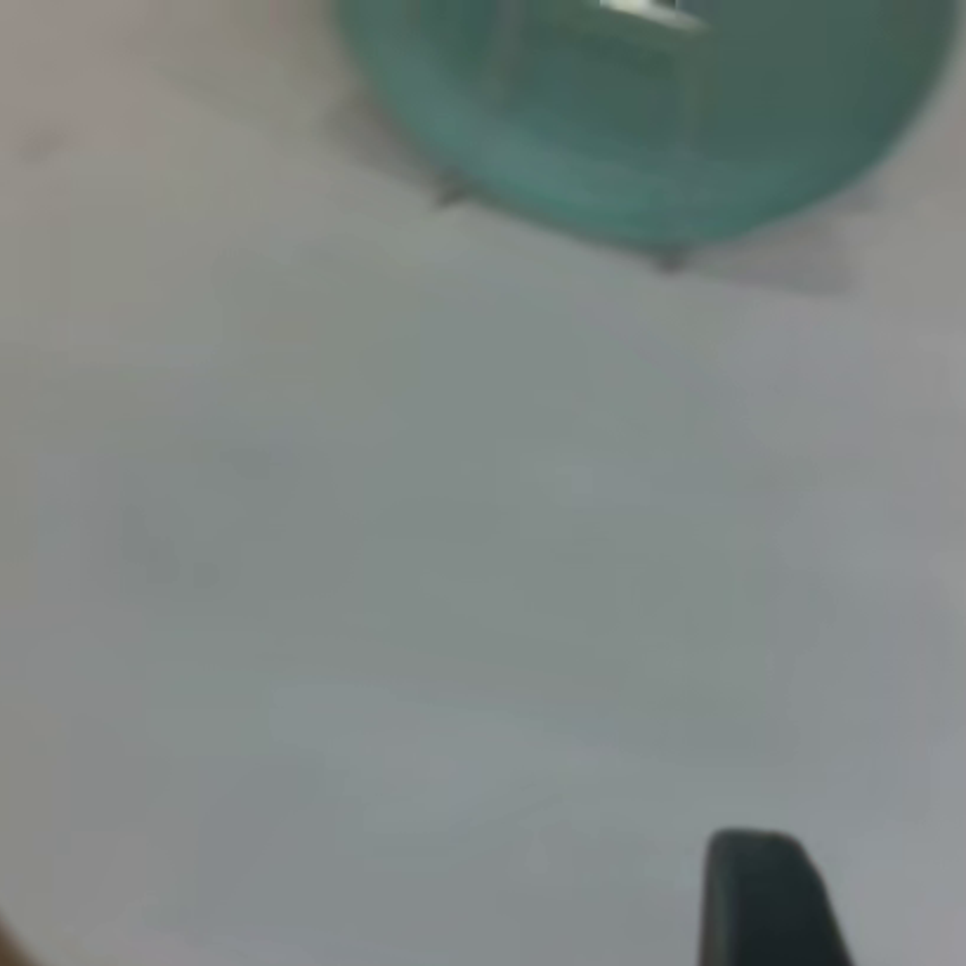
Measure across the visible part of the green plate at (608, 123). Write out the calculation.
Real size ≈ 17.6 cm
Edges: (400, 123), (908, 123)
Apparent size = 908 - 400 = 508 px
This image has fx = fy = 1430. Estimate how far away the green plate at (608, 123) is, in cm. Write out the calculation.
Distance from the camera = focal length × real size / apparent size = 1430 × 17.6 / 508 = 49.5 cm
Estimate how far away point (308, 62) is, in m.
0.544
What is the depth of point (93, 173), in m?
0.518
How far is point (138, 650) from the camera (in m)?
0.443
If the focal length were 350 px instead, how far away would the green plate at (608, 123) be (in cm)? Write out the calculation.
Distance from the camera = focal length × real size / apparent size = 350 × 17.6 / 508 = 12.1 cm
